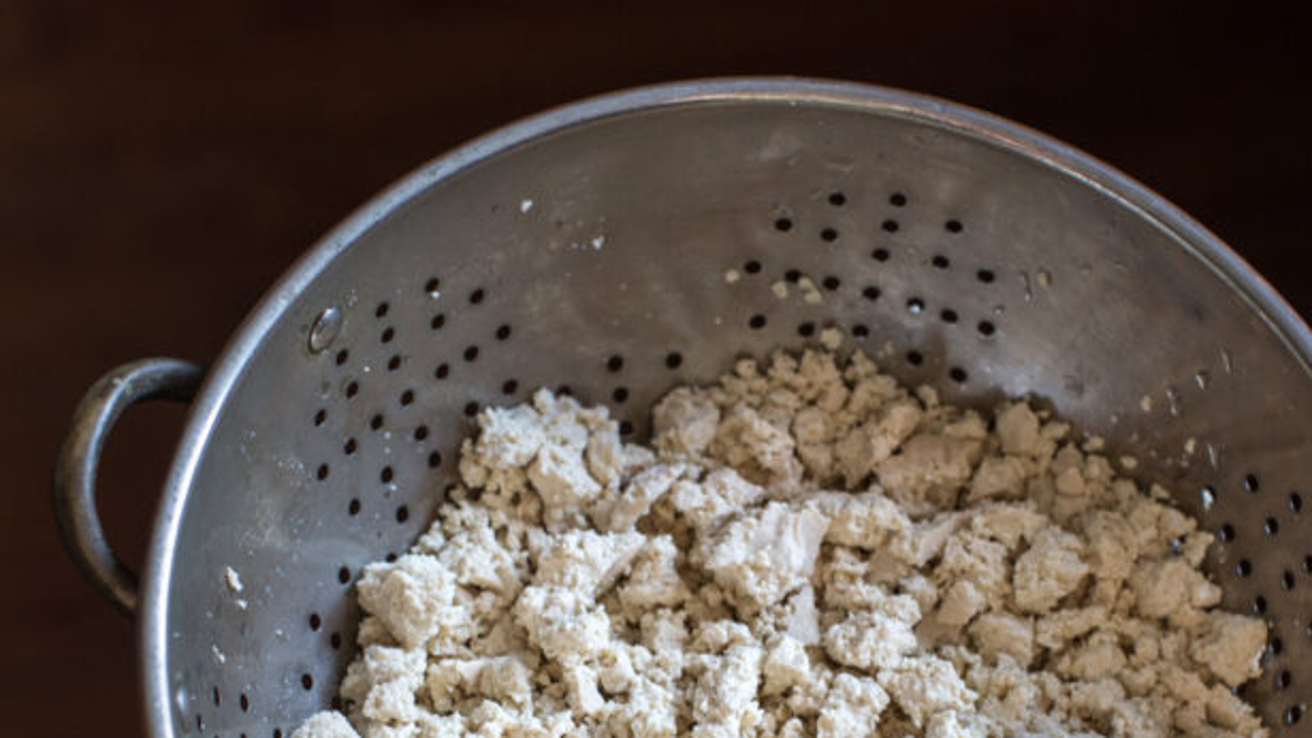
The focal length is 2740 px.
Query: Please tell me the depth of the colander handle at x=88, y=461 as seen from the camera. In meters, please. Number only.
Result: 0.510
